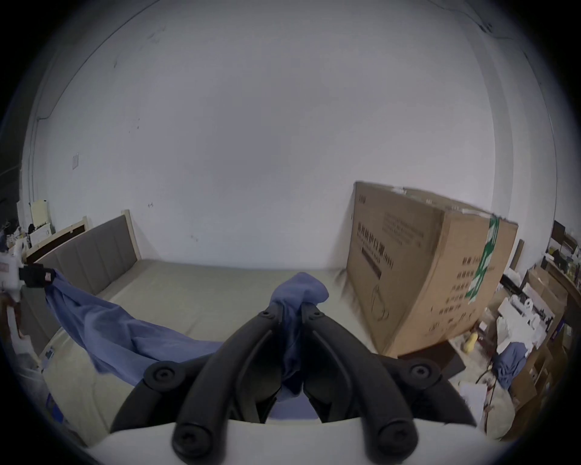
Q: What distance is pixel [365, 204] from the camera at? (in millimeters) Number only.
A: 709
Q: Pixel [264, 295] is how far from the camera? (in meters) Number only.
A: 0.751
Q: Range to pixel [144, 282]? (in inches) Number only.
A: 29.0
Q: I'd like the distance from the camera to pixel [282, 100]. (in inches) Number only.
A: 27.0
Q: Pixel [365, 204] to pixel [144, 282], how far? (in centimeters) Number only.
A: 124.7
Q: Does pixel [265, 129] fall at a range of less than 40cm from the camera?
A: No.
